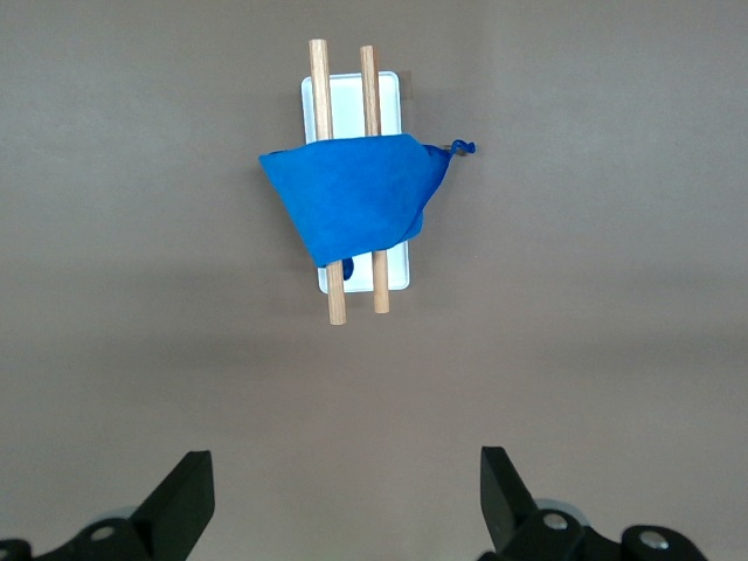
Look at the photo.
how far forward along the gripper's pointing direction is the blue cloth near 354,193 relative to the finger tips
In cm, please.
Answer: 22.7 cm.
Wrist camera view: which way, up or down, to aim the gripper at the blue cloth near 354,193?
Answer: Up.
